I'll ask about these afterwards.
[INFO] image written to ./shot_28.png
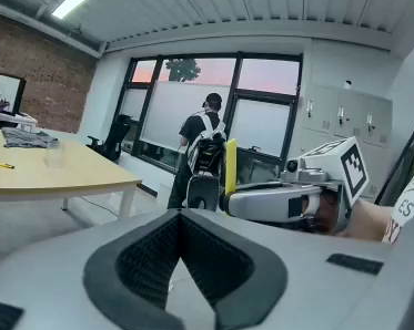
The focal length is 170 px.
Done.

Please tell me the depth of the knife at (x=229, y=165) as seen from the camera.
roughly 0.19 m

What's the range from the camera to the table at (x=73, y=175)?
roughly 0.70 m

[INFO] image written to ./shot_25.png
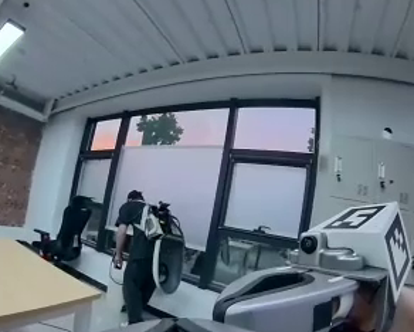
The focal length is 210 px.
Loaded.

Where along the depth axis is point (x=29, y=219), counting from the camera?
roughly 3.24 m

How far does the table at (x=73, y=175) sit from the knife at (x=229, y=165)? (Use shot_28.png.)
roughly 0.87 m

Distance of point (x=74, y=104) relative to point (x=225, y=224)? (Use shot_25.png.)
roughly 3.25 m

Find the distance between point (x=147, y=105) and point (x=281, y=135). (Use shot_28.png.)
roughly 2.59 m

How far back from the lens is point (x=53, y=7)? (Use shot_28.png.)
roughly 1.45 m

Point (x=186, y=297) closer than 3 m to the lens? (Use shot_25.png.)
yes

